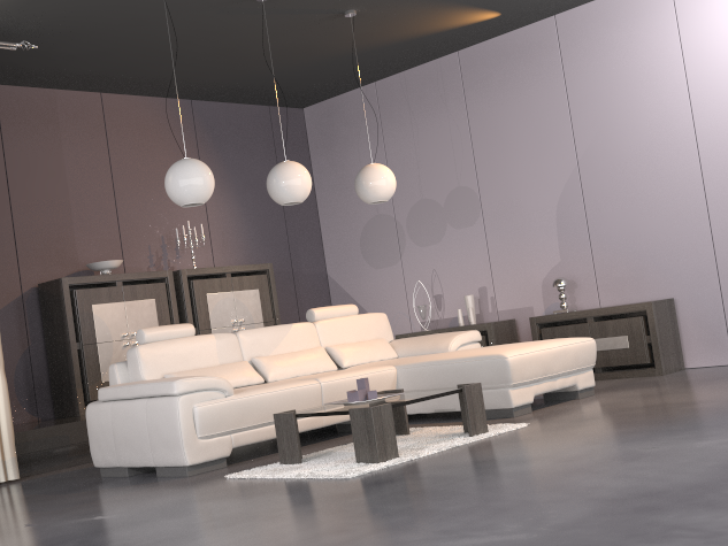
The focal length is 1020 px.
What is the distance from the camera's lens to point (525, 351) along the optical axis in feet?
20.7

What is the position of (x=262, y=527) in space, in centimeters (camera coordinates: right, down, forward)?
(-37, 93, 368)

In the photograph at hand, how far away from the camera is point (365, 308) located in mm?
10158

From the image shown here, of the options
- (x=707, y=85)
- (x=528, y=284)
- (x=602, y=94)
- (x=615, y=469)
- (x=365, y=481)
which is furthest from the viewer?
(x=528, y=284)

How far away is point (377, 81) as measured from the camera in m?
9.88

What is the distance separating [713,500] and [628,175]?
539 cm

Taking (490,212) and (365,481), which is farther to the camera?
(490,212)

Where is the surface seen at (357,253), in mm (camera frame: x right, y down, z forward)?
(-73, -194, 10193)

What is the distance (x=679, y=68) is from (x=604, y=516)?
556 cm

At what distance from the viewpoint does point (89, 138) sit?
8.57m

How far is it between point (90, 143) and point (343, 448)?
4223 mm

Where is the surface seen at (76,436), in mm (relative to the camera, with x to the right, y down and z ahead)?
(-1996, 1134, 6947)

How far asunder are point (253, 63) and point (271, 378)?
3172mm

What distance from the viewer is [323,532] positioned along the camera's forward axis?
3.43 metres

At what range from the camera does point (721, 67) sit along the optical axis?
770cm

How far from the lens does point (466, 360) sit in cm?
638

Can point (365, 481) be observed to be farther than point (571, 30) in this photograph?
No

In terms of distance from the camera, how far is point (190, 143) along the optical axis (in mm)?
9389

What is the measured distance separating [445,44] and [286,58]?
4.64 feet

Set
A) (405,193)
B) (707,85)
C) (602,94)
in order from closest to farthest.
(707,85)
(602,94)
(405,193)

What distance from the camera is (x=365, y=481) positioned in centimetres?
446

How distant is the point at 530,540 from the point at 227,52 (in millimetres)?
5997

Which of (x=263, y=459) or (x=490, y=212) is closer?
(x=263, y=459)
